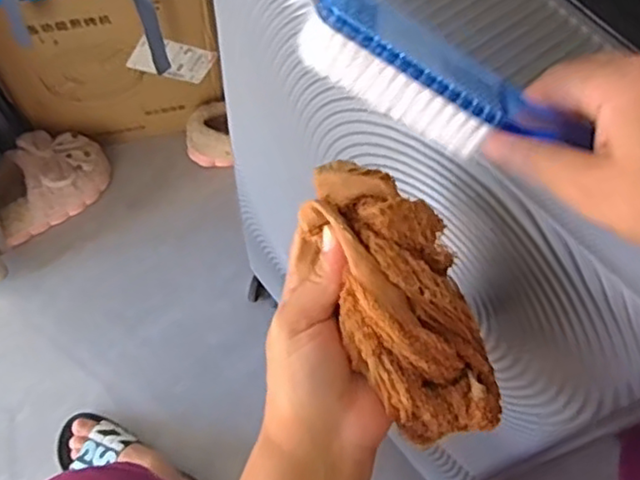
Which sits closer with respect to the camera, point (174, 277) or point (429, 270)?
point (429, 270)

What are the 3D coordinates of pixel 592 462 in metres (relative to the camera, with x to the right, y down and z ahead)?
(0.434, 0.354, 1.063)

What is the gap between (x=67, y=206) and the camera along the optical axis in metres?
1.304

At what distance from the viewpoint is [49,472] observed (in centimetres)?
114.1

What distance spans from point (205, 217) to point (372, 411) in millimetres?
963

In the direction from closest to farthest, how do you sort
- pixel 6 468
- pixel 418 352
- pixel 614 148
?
1. pixel 614 148
2. pixel 418 352
3. pixel 6 468

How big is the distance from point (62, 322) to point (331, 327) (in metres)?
1.006

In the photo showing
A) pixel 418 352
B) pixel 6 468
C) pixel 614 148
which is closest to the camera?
pixel 614 148

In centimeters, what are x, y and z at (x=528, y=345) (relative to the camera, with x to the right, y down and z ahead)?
(14.3, 7.2, 45.9)

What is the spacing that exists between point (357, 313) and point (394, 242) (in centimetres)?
4.0

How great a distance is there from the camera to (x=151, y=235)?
1284mm

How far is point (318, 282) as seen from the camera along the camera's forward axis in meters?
0.337

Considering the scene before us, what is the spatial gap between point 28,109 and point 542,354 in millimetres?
1101

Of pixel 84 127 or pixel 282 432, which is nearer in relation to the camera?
pixel 282 432

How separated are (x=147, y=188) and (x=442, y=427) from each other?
1.104m

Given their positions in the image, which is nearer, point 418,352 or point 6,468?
point 418,352

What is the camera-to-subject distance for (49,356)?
1199 mm

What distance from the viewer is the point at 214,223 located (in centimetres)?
126.2

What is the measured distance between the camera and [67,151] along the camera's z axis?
4.179 ft

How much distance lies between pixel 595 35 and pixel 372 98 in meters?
0.210

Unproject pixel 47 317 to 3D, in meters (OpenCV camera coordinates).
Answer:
(-0.496, 0.141, 1.220)

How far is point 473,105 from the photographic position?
0.903ft

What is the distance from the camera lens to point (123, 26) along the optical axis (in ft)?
3.593
